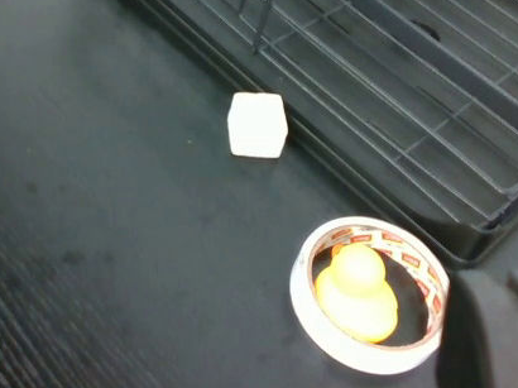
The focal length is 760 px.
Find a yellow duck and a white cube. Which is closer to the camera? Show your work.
Yellow duck: at (356, 298), depth ≈ 44.7 cm
White cube: at (255, 121), depth ≈ 52.0 cm
Compare the depths: 44.7 < 52.0
Closer: yellow duck
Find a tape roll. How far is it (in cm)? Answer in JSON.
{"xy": [368, 358], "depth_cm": 44.0}
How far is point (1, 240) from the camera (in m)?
0.455
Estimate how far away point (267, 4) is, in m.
0.558
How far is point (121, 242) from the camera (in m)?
0.470
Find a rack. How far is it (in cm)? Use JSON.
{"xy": [444, 90], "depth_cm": 60.7}
